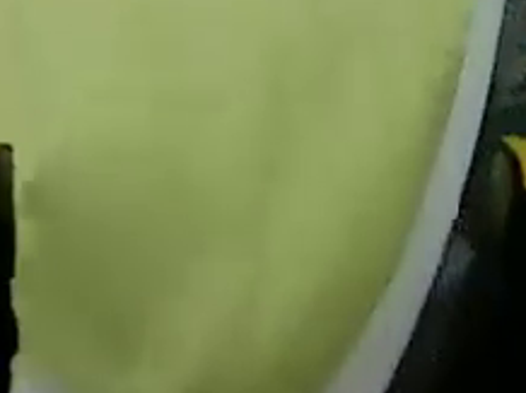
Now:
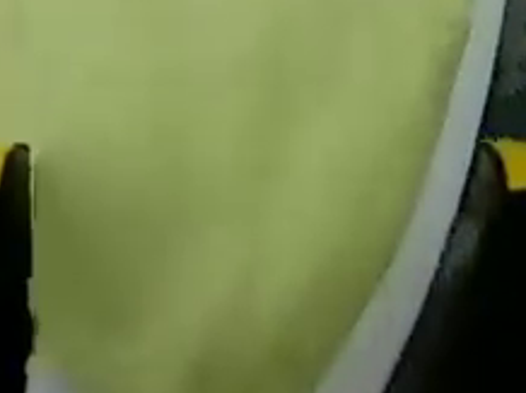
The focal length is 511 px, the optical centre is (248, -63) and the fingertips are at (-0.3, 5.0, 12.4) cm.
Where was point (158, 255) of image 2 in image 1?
[156, 269]
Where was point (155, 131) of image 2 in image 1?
[154, 150]
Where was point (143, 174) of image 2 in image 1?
[141, 191]
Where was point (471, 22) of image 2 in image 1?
[467, 50]
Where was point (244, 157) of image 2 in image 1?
[244, 175]
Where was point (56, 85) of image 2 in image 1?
[54, 106]
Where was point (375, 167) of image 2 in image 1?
[372, 187]
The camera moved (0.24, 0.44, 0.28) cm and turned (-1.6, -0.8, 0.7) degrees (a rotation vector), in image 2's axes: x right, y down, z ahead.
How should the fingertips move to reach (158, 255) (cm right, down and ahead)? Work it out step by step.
In image 1: (156, 269)
Lens distortion: too large to triangulate
Depth ≈ 11.5 cm
Right of the camera ≈ -2.4 cm
Down from the camera ≈ 8.5 cm
From the fingertips = (right, down, depth) − fingertips = (-2.4, 8.5, 11.5) − (-0.3, 5.0, 12.4) = (-2.1, 3.5, -0.9) cm
Between the fingers? no
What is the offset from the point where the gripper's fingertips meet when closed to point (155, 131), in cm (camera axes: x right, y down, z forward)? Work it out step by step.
In image 1: (154, 150)
Lens distortion: too large to triangulate
Depth ≈ 14.3 cm
Right of the camera ≈ -2.8 cm
Down from the camera ≈ 5.8 cm
From the fingertips = (right, down, depth) − fingertips = (-2.8, 5.8, 14.3) − (-0.3, 5.0, 12.4) = (-2.5, 0.8, 1.9) cm
Between the fingers? no
